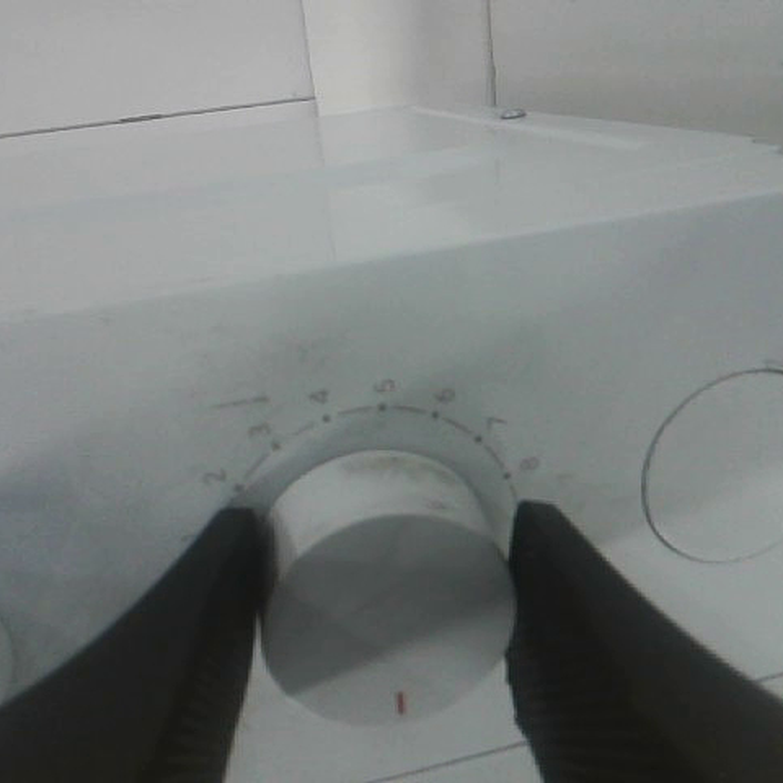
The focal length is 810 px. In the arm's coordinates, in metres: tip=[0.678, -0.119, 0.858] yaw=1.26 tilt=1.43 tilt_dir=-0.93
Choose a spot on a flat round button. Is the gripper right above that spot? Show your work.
Flat round button: pixel (736, 464)
Where the gripper would land: (378, 571)
Error right in the image ≈ -0.003 m
Error up in the image ≈ -0.009 m, after correcting for the viewing angle (in raw pixels, the point is above the landing spot)
Image right, in the arm's axes = (cos(yaw), sin(yaw)) = (cos(1.26), sin(1.26)) = (0.306, 0.952)
Image up, in the arm's axes = (-sin(yaw), cos(yaw)) = (-0.952, 0.306)
Move = error right · image right + error up · image up = -0.003 · (0.306, 0.952) + (-0.009) · (-0.952, 0.306) = (0.008, -0.006) m
Target = tip + move = (0.678, -0.119) + (0.008, -0.006) = (0.686, -0.125) m
Distance to move = √(0.008² + (-0.006)²) = 0.010 m
Lined up (within 0.02 m)? 0.010 < 0.02, so yes
